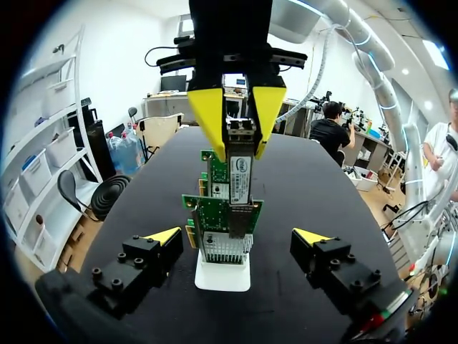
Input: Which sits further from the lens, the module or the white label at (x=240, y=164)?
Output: The module is farther.
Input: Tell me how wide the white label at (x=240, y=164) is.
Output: About 1.1 centimeters across.
